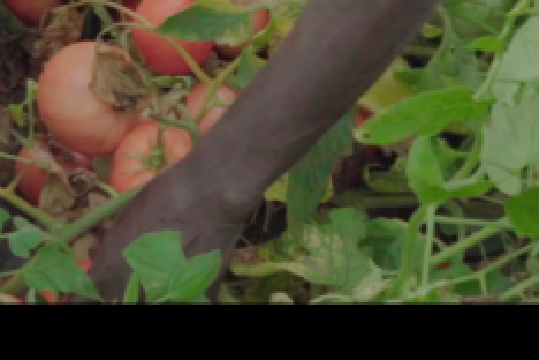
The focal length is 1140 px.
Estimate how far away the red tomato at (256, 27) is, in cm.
103.6
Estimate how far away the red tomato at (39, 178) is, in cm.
100.2
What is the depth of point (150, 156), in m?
0.947
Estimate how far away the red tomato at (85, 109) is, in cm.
98.9
